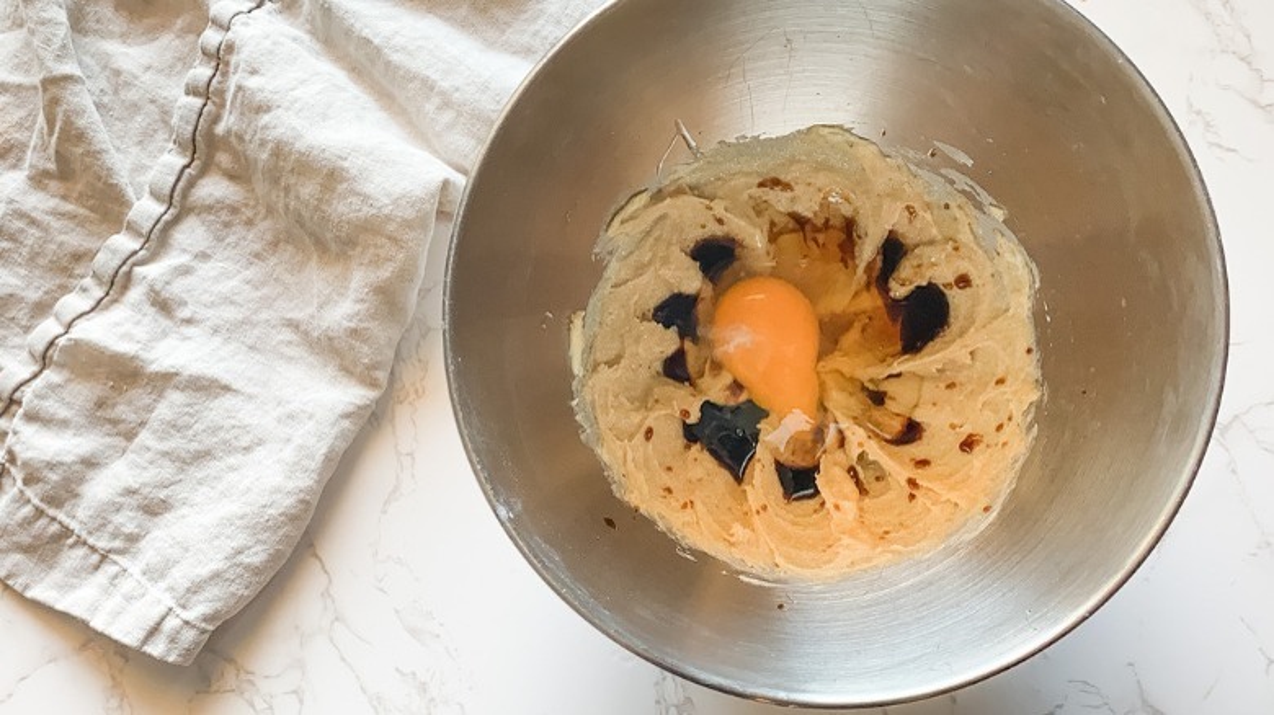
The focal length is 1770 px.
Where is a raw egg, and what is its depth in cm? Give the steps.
Position in the image: (770, 343)
Edge pixels: (743, 279), (810, 420)
Size in the image = sqrt((810 - 743)^2 + (420 - 279)^2) = 156 px
True size ≈ 5.0 cm
Depth = focal length * true size / size in the image = 1770 * 5.0 / 156 = 56.7 cm
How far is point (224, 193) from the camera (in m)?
0.586
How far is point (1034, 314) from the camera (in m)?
0.540
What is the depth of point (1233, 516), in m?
0.548
